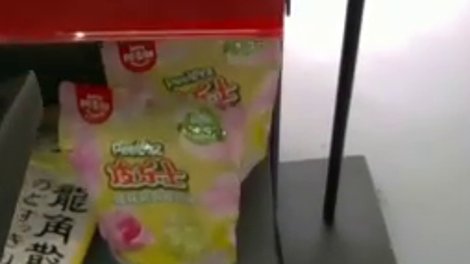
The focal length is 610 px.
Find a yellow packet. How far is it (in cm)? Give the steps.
Location: (154, 157)
Endpoints: (84, 180), (239, 189)
Size in pixels = sqrt((239 - 84)^2 + (189 - 180)^2) = 155 px
Physical size: about 14.3 cm
Depth = focal length * physical size / size in pixels = 610 * 14.3 / 155 = 56.3 cm
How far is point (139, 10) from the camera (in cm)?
27.1
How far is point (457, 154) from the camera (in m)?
1.28
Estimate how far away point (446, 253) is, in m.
1.14
